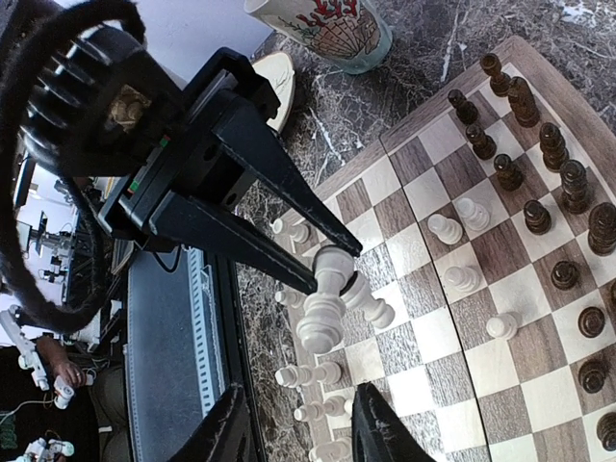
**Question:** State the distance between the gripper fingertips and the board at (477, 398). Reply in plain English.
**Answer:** Distance is 13.0 cm.

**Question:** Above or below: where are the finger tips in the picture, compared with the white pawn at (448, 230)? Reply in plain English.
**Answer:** The finger tips appear below the white pawn at (448, 230) in the picture.

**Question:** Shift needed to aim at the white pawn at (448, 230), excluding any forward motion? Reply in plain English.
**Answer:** Move the gripper 8.8 cm to the right and 0.9 cm up.

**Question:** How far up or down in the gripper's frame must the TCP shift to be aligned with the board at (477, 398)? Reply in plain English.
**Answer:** The up/down move of the end effector in its own frame that lines it up with the board at (477, 398) is 6.8 cm down.

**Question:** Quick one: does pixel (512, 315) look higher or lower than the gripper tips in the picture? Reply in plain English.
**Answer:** In the picture, pixel (512, 315) appears higher than the gripper tips.

